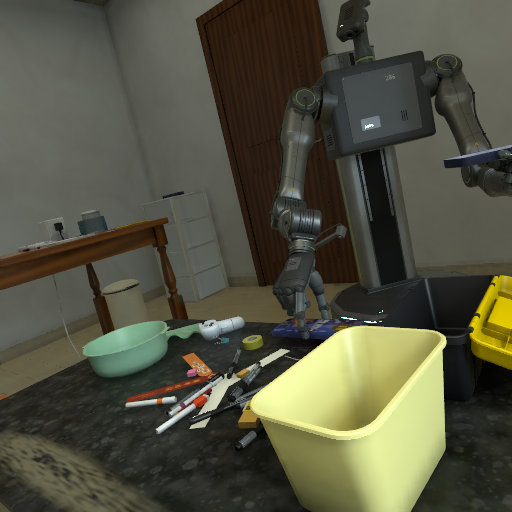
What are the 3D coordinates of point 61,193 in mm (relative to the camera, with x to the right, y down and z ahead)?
(-1581, -508, 3408)

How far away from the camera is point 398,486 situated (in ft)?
1.347

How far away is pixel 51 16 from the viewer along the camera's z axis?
3.450m

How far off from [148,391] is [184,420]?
18.6cm

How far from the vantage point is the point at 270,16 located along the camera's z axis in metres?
2.763

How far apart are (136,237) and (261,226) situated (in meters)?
1.616

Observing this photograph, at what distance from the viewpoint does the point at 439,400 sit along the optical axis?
0.491 m

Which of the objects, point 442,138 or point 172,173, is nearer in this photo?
point 442,138

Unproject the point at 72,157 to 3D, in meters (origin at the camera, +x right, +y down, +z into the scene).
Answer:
(-1.531, -0.822, 3.498)

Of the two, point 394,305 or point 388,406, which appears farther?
point 394,305

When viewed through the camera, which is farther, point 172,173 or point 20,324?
point 172,173

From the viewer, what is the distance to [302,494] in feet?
1.507

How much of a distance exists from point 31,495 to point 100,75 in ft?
12.590

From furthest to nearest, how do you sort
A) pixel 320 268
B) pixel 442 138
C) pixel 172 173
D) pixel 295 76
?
pixel 172 173 > pixel 320 268 > pixel 295 76 > pixel 442 138

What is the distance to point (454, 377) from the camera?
0.592m

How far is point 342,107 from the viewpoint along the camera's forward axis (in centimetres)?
144.8

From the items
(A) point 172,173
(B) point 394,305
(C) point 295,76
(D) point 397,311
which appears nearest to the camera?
(D) point 397,311

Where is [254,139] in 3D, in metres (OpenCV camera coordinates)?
(-0.011, -0.864, 3.112)

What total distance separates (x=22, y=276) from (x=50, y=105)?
2487 mm

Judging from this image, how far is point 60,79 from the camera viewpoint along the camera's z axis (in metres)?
3.469

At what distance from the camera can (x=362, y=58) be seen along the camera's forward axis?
149.1cm

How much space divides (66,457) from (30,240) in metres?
2.904

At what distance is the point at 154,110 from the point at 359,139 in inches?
108.65
